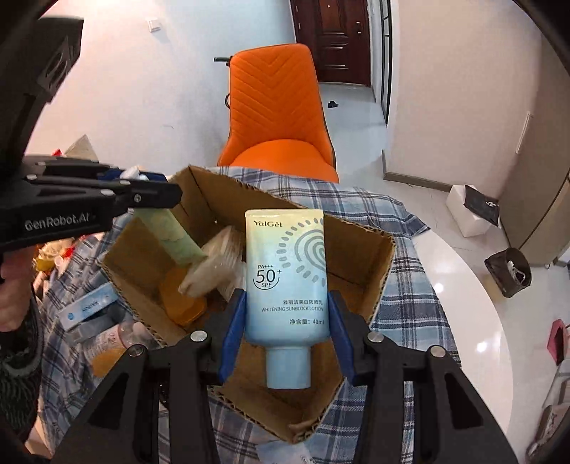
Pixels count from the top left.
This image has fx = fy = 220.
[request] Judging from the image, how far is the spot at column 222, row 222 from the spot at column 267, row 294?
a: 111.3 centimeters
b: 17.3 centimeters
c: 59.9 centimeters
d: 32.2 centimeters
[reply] b
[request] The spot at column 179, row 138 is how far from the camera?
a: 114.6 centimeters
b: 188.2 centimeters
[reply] a
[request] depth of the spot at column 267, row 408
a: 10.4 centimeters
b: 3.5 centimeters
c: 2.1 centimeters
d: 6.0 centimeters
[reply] a
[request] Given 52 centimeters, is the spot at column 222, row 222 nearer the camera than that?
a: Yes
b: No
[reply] a
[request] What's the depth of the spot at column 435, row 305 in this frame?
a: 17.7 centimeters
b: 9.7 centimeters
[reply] a
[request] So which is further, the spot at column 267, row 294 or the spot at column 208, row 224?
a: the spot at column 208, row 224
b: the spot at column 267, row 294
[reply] a
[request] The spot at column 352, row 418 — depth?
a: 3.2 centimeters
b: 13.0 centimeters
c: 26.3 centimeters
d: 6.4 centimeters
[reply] b
